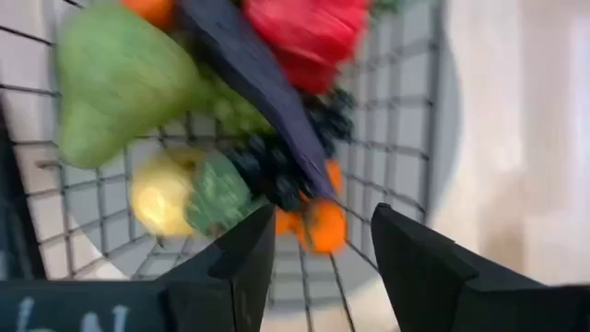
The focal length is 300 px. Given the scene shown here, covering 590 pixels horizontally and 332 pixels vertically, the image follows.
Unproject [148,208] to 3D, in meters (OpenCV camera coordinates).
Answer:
(-0.099, 0.029, 0.200)

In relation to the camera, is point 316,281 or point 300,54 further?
point 316,281

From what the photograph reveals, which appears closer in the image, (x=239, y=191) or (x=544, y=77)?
(x=239, y=191)

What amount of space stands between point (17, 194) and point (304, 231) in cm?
25.9

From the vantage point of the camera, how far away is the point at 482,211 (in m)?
0.29

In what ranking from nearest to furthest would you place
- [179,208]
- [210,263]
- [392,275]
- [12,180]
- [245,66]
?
[210,263]
[392,275]
[245,66]
[179,208]
[12,180]

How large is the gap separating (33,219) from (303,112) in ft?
0.90

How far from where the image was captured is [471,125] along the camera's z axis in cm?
27.2

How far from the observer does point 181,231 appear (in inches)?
8.04

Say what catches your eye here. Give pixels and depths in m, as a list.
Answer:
- lemon (162, 199): 0.198 m
- pear (121, 78): 0.161 m
- pepper (309, 33): 0.184 m

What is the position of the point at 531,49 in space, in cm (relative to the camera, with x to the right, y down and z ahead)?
(21.5, -10.5, 26.3)

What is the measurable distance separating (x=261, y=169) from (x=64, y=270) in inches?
9.38

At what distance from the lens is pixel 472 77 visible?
26.5 cm

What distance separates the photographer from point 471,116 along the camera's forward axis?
271mm

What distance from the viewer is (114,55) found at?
158 mm

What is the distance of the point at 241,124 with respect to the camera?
0.23m

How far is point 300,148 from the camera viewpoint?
181 millimetres

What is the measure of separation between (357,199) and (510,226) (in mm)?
159
